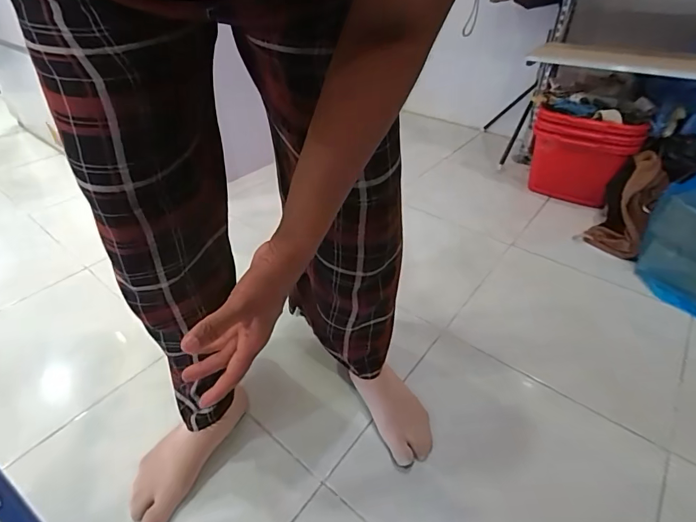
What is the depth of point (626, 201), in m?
1.071
